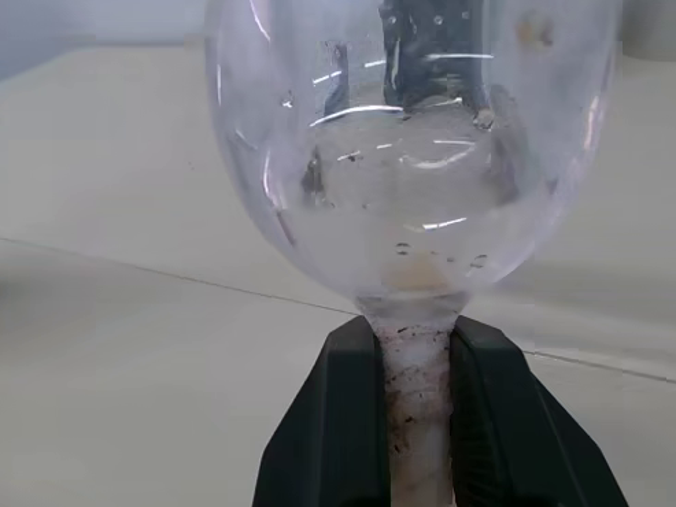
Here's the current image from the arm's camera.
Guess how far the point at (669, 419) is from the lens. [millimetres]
167 mm

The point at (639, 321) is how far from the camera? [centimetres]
20.4 cm

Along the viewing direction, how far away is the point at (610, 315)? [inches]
8.2 in

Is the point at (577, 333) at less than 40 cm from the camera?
yes

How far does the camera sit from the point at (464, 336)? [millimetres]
79 mm

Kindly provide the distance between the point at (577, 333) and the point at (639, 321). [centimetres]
2.5 cm

